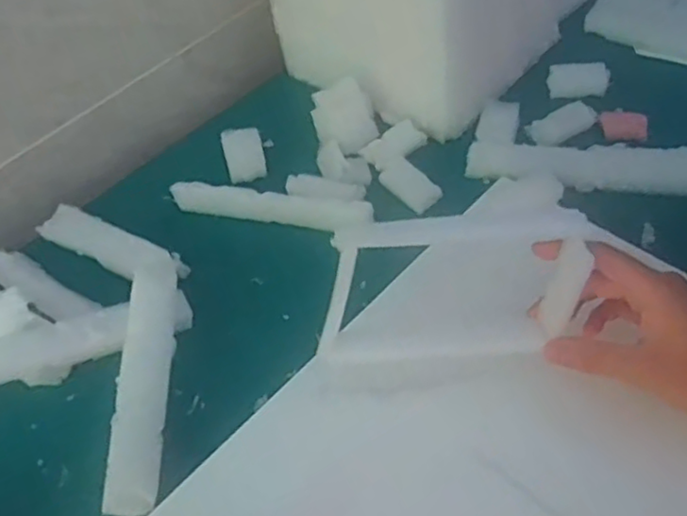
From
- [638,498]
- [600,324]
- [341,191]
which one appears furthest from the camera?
[341,191]

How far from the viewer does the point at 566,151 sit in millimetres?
565

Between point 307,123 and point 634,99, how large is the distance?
0.329m

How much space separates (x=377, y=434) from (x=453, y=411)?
0.050 metres

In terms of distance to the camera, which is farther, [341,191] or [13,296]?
[341,191]

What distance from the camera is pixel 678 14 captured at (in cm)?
68.9

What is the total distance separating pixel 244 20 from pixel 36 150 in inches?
9.75

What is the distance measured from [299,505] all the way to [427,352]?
0.409 ft

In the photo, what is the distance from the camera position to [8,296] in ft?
1.640

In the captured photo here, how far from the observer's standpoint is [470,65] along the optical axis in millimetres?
576

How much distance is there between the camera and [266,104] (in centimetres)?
66.8

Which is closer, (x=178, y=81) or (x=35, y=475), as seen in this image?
(x=35, y=475)

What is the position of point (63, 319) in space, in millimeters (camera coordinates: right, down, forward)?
(-202, 44, 509)

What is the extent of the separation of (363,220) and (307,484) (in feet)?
0.685

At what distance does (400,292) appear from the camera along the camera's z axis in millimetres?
477

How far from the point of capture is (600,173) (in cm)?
54.7

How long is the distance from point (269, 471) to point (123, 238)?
23.6 cm

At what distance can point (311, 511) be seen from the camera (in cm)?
41.8

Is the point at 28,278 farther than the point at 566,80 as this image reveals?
No

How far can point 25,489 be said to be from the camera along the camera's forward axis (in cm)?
46.8

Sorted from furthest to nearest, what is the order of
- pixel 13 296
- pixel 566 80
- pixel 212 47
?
1. pixel 212 47
2. pixel 566 80
3. pixel 13 296

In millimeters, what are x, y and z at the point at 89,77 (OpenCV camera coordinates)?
(-227, -162, 620)

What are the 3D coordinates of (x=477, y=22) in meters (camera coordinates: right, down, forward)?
(0.114, -0.199, 0.556)
